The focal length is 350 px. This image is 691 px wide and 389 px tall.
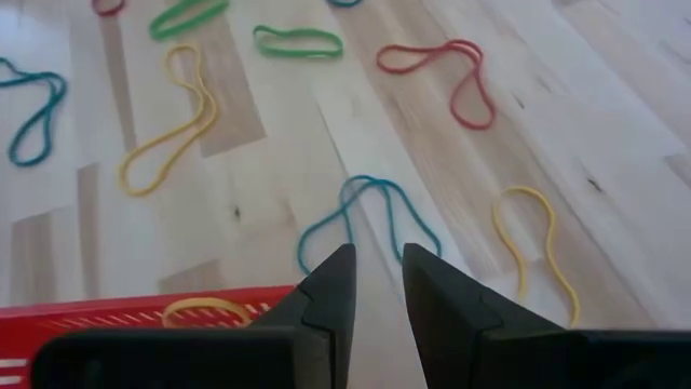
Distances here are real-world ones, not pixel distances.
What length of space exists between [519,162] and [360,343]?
0.516ft

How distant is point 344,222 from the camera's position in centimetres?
22.4

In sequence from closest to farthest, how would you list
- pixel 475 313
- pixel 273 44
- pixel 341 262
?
1. pixel 475 313
2. pixel 341 262
3. pixel 273 44

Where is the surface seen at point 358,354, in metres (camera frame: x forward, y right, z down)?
(0.191, 0.007, 0.087)

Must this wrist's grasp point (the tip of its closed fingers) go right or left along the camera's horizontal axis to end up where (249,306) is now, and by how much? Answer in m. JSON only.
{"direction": "left", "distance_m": 0.053}

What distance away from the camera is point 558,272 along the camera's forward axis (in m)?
0.205

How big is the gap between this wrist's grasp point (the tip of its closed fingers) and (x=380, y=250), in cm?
10.8

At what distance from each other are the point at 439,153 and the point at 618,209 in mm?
116

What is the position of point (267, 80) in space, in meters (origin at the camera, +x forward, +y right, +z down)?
(0.275, -0.062, -0.091)

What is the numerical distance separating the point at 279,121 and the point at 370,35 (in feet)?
0.362

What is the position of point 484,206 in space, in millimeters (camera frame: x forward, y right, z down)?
(224, 88, 7)

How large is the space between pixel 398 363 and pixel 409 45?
0.234 metres

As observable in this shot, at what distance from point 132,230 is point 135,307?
0.092m

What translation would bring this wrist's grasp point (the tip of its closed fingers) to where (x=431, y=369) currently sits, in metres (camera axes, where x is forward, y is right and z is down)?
(-0.028, 0.009, 0.022)

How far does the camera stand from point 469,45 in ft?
0.923

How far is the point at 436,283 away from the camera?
0.254 feet

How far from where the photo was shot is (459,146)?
243 millimetres

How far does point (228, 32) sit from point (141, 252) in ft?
0.635

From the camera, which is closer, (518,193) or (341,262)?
(341,262)

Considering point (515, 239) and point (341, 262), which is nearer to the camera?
point (341, 262)

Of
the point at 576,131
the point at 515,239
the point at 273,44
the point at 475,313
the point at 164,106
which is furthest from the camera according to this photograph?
the point at 273,44

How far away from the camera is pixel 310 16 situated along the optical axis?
30.2cm

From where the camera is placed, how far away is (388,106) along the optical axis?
0.260 meters

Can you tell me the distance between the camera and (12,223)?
0.232 m

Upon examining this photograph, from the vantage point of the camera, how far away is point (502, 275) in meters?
0.206

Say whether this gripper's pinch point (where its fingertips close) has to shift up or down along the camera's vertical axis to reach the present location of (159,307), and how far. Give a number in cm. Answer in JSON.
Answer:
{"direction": "down", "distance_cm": 3.0}

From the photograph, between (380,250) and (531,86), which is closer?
(380,250)
